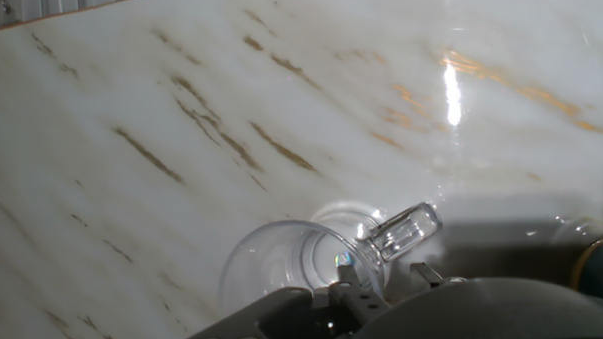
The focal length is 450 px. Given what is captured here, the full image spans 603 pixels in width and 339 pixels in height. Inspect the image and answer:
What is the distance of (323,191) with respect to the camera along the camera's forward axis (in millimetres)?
366

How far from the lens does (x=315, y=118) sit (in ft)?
1.202

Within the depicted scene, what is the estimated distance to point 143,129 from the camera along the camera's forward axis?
0.419 meters

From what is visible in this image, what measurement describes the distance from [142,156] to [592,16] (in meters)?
0.373

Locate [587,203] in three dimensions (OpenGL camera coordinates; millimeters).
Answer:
(195, -23, -307)

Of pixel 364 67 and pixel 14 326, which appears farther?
pixel 14 326

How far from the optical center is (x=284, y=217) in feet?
1.239

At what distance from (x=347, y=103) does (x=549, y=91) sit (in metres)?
0.142

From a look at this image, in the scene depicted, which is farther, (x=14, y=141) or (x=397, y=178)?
(x=14, y=141)

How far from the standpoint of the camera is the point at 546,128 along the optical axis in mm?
313

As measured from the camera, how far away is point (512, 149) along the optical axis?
32.0 cm

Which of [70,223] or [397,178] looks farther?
[70,223]

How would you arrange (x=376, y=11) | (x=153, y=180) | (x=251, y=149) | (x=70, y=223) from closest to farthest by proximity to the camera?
1. (x=376, y=11)
2. (x=251, y=149)
3. (x=153, y=180)
4. (x=70, y=223)

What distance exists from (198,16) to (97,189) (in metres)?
0.190

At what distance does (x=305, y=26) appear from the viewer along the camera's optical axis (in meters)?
0.367

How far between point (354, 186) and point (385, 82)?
84 millimetres

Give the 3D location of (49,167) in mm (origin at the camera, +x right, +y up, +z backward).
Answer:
(-250, 2, -455)

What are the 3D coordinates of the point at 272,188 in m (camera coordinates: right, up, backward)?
(-0.024, -0.016, -0.380)

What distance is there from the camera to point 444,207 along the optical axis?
33.7cm

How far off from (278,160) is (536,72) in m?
0.202

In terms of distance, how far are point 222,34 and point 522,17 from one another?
0.770 ft

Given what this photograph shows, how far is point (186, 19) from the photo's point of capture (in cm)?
40.1

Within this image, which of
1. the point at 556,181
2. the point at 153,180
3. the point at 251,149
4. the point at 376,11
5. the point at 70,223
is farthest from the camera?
the point at 70,223
